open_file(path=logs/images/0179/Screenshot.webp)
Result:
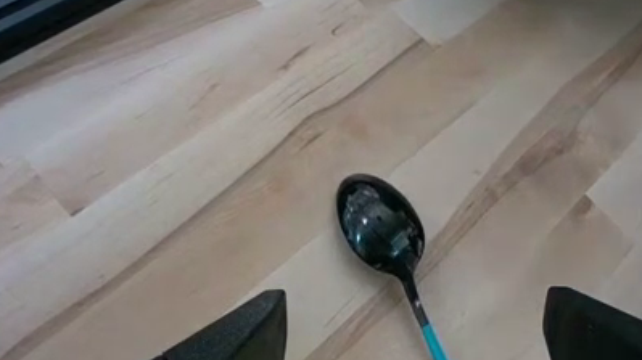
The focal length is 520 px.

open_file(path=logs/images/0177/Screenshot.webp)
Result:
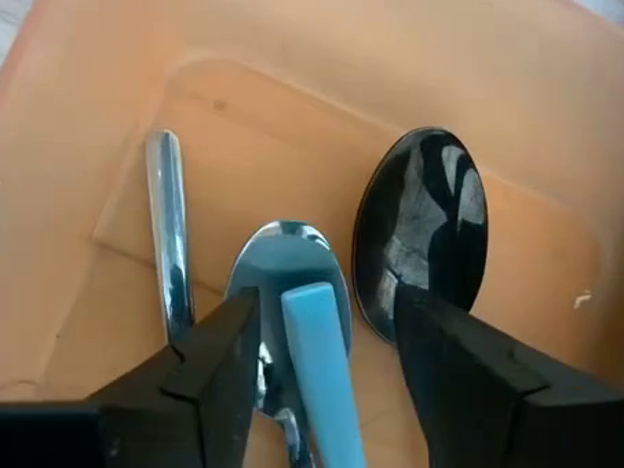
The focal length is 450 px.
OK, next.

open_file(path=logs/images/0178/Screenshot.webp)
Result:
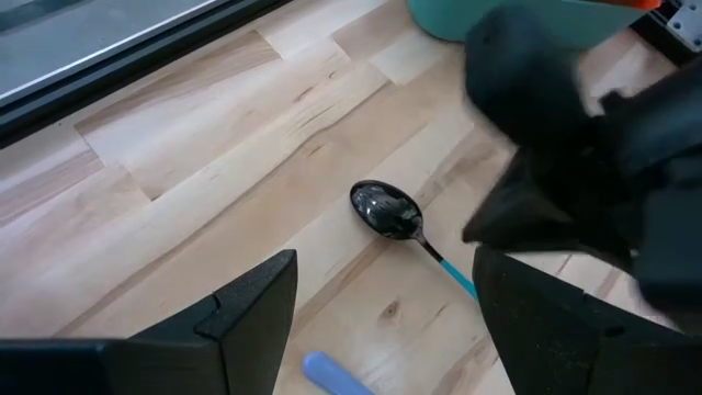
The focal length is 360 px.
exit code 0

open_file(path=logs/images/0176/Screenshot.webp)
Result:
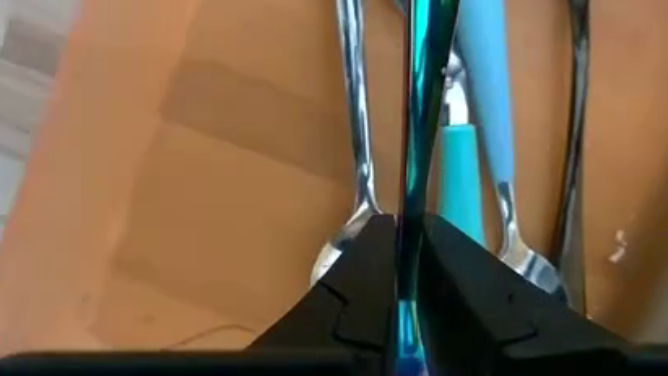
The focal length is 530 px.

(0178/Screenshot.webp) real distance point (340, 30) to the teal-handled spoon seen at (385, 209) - 194 millimeters.
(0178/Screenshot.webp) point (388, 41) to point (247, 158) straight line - 190 millimeters.
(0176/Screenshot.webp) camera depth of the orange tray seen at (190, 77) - 159 millimeters.
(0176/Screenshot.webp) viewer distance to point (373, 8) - 157 millimeters.
